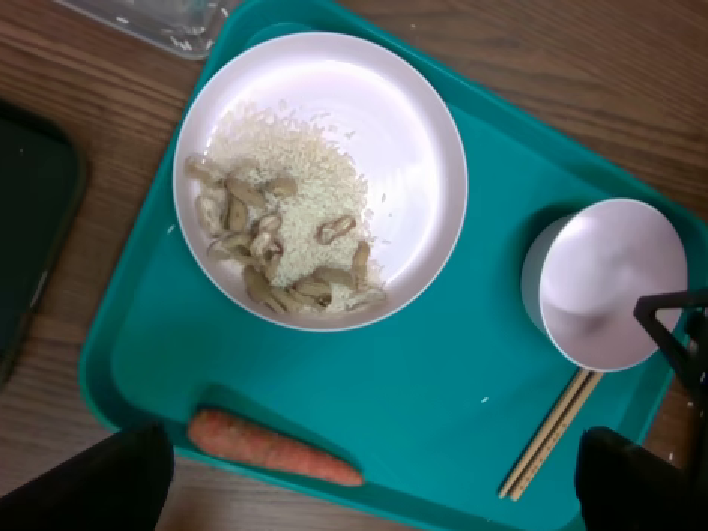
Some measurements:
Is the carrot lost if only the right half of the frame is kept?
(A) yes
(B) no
A
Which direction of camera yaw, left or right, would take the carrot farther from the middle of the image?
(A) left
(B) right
B
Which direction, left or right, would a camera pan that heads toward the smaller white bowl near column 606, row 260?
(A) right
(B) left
A
